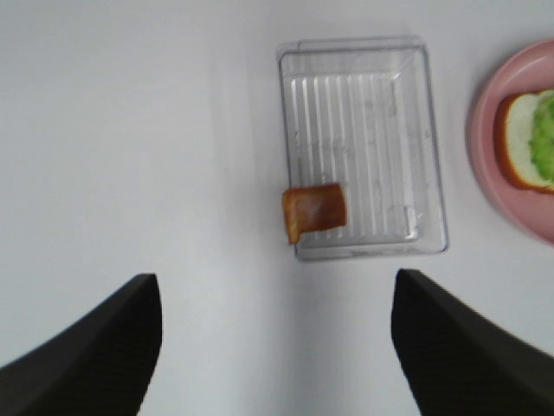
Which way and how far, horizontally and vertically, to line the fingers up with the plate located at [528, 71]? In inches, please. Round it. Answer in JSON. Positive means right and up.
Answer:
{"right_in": 10, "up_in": 1}
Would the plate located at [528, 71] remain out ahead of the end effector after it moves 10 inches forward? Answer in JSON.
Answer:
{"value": true}
